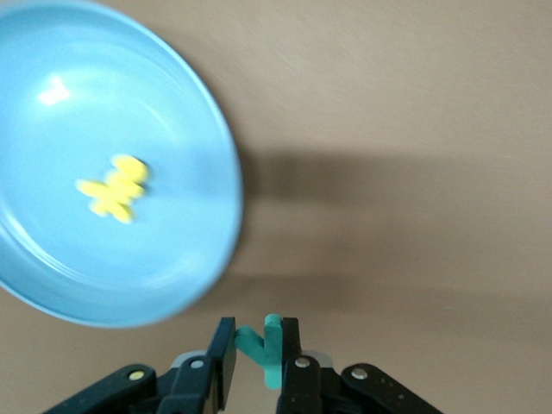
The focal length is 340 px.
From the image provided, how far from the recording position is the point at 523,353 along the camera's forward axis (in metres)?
0.232

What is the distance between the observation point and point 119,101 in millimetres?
200

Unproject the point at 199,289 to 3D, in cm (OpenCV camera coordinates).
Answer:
(-5.0, 5.0, 21.3)

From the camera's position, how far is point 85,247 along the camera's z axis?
229 mm

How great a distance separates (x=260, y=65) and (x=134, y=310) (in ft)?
0.589

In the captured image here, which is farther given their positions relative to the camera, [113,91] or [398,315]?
[398,315]

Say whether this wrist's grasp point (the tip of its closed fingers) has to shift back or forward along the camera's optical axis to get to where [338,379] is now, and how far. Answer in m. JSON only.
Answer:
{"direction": "back", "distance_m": 0.050}

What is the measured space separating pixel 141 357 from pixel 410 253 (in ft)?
0.712

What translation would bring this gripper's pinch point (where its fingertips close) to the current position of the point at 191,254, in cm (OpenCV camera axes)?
(-4.7, -3.4, 5.5)

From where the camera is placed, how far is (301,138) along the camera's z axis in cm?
20.5

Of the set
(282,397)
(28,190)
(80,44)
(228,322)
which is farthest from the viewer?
(28,190)

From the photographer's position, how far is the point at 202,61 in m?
0.198

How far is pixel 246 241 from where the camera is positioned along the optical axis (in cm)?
22.7

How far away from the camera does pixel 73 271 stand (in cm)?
23.5

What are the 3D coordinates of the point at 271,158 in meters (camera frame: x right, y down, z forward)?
(-0.005, -0.033, 0.210)

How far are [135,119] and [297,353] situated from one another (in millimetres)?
163

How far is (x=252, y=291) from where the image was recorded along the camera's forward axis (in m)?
0.237

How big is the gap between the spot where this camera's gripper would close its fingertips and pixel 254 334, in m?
0.016

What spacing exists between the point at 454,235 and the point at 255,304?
0.141 metres

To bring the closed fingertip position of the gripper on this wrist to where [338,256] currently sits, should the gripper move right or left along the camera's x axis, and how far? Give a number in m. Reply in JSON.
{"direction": "right", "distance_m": 0.050}

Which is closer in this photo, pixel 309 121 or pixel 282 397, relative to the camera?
pixel 282 397

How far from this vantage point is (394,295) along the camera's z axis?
229 mm

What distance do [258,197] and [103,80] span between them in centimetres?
11.6

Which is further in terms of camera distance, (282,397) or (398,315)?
(398,315)

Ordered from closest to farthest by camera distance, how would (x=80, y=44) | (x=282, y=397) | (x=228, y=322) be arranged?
(x=282, y=397) → (x=228, y=322) → (x=80, y=44)

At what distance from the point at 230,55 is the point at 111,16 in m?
0.064

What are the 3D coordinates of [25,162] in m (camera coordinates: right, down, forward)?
(-0.165, -0.031, 0.215)
